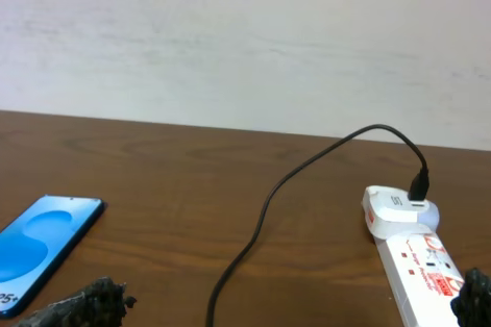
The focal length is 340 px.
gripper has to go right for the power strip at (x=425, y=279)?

yep

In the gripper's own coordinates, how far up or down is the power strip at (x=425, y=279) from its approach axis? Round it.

down 13 centimeters

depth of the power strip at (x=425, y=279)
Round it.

29 centimeters

